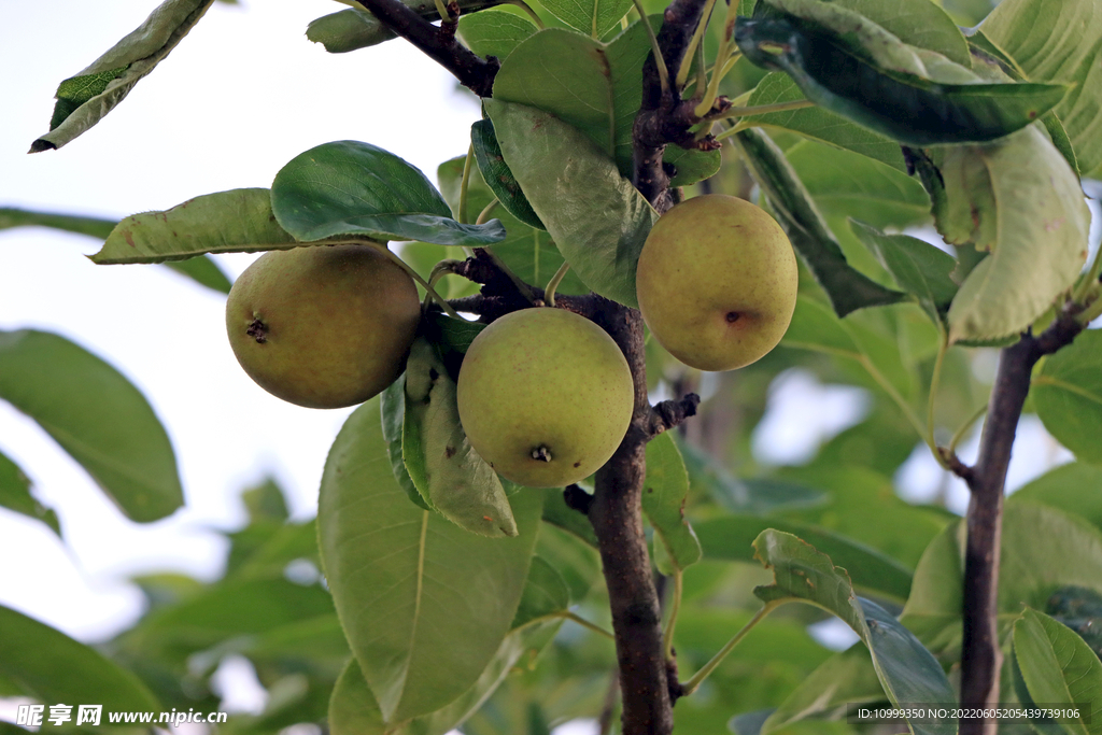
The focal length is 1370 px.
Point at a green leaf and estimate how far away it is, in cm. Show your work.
Position in the image: (887, 80)
Edges: (735, 30), (1029, 123)
Size in pixels = sqrt((1029 - 735)^2 + (123 - 30)^2) = 308 px
Real size: about 6.8 cm
Distance = focal length * real size / size in pixels = 1370 * 6.8 / 308 = 30.2 cm
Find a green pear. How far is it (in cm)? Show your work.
Position in the image: (323, 324)
Edges: (226, 326), (420, 317)
Size in pixels = sqrt((420 - 226)^2 + (326 - 317)^2) = 194 px
Real size: about 4.9 cm
Distance = focal length * real size / size in pixels = 1370 * 4.9 / 194 = 34.6 cm
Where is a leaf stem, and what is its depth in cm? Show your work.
Position in the image: (933, 397)
Edges: (937, 463), (940, 325)
Size in pixels = sqrt((940 - 937)^2 + (463 - 325)^2) = 138 px
Real size: about 4.5 cm
Distance = focal length * real size / size in pixels = 1370 * 4.5 / 138 = 44.7 cm
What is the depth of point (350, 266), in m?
0.35
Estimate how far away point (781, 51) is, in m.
0.32
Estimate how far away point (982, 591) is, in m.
0.46
